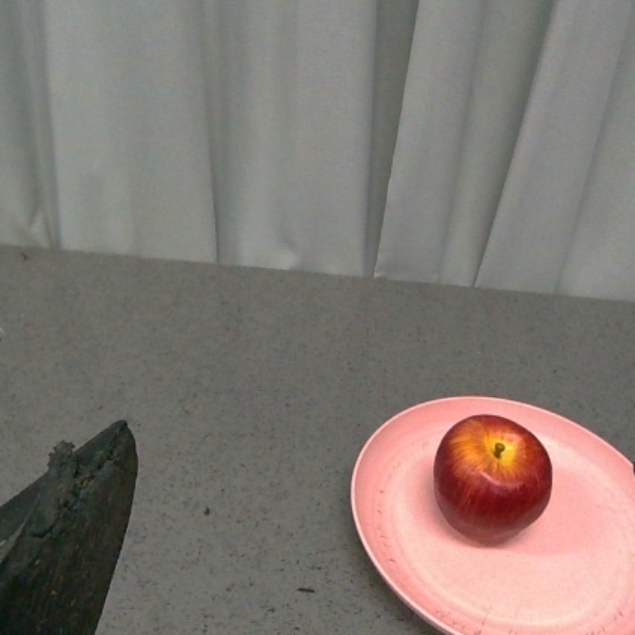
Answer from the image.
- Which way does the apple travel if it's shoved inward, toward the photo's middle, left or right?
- Left
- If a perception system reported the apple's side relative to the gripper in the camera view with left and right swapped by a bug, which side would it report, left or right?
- Left
